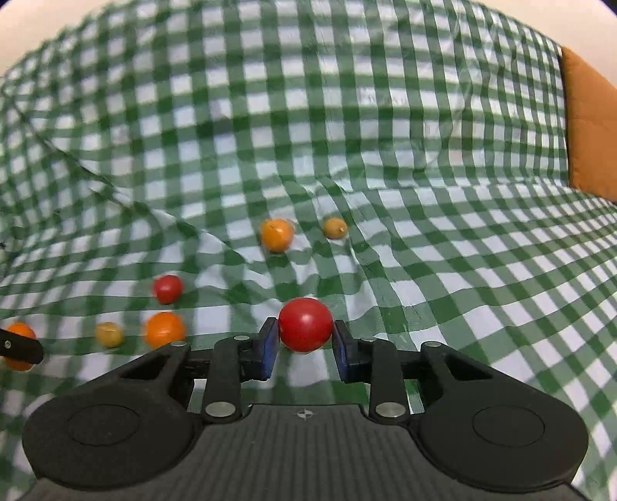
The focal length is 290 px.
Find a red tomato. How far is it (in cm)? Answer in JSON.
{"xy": [305, 322], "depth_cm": 12.6}
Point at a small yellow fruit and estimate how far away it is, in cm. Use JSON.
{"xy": [335, 228], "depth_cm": 34.2}
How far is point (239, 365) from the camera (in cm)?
8.1
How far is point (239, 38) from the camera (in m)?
0.35
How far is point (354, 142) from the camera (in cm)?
45.0
